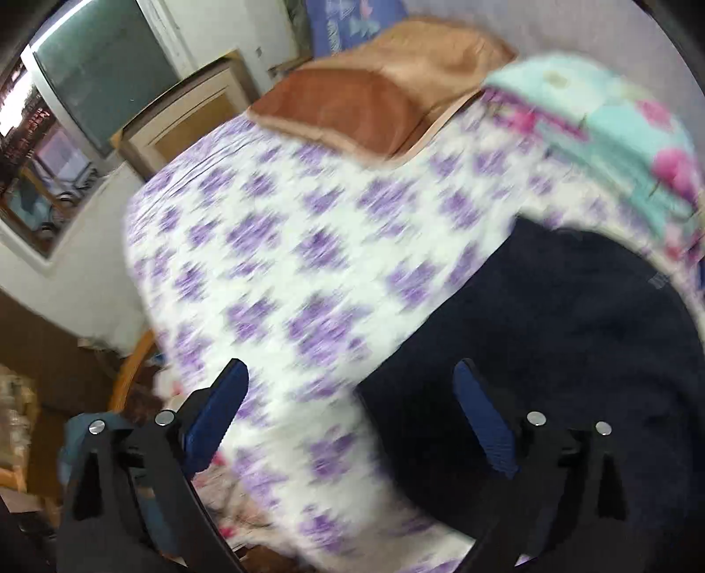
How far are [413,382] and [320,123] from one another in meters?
0.365

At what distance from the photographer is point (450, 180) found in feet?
0.942

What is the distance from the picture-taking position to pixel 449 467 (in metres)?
0.164

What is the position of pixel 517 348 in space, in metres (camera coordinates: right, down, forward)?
(0.139, 0.048, 0.193)

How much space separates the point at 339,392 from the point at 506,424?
0.546 ft

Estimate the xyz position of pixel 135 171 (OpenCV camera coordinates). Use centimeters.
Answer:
(-89.1, -49.9, 77.9)

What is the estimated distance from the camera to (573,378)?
0.160 metres

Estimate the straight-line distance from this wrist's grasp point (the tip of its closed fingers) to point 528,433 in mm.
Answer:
89

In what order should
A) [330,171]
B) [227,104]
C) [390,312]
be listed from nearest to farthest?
[390,312], [330,171], [227,104]

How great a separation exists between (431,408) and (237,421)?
0.566ft

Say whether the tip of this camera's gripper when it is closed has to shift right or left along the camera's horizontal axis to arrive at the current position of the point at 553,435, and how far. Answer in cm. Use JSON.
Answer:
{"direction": "right", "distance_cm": 5.9}

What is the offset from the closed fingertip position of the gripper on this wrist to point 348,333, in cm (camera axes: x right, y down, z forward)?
(-0.1, 0.2, 10.8)

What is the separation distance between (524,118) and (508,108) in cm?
2.9

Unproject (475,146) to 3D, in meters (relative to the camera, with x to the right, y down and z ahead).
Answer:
(0.168, -0.194, 0.300)

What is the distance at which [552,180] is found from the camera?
0.251 m

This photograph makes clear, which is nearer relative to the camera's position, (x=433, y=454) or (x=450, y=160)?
(x=433, y=454)

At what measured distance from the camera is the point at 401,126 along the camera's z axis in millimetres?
312

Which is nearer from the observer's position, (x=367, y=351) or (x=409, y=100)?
(x=367, y=351)

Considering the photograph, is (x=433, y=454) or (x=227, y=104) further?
(x=227, y=104)

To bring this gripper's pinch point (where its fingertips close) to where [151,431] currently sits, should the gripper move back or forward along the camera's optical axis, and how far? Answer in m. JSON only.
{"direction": "back", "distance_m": 0.075}

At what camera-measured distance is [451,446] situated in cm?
17.1

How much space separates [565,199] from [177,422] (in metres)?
0.393

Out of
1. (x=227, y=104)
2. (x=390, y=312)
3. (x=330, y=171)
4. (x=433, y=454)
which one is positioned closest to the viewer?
(x=433, y=454)

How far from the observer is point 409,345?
218 mm

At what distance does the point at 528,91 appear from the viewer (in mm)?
242

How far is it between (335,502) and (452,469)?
97 millimetres

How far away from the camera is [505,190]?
0.266m
